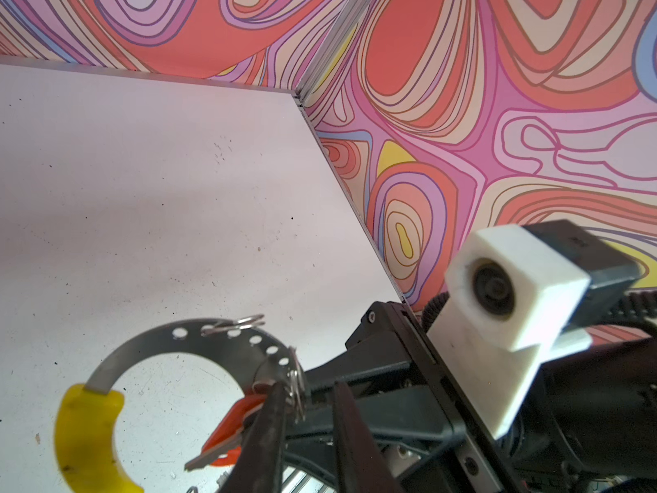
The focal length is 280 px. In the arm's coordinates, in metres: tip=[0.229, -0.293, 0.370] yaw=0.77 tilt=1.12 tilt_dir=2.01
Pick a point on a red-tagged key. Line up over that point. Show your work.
Red-tagged key: at (233, 427)
Going straight down, the gripper lands at: (147, 418)
Offset right in the picture: about -0.014 m, ignoring height (the point only appears right of the landing spot because of the viewpoint)
Offset up in the picture: about -0.007 m
Picture right, in the arm's axes = (cos(yaw), sin(yaw)) = (cos(0.77), sin(0.77)) = (0.718, 0.696)
Picture up, in the arm's axes = (-sin(yaw), cos(yaw)) = (-0.696, 0.718)
Move = offset right * picture right + offset up * picture up = -0.014 * (0.718, 0.696) + (-0.007) * (-0.696, 0.718) = (-0.005, -0.015) m
New position = tip + move = (0.229, -0.293) + (-0.005, -0.015) = (0.224, -0.308) m
Length of the move = sqrt((-0.005)^2 + (-0.015)^2) = 0.016 m
Lined up already (within 0.02 m)? 0.016 < 0.02, so yes
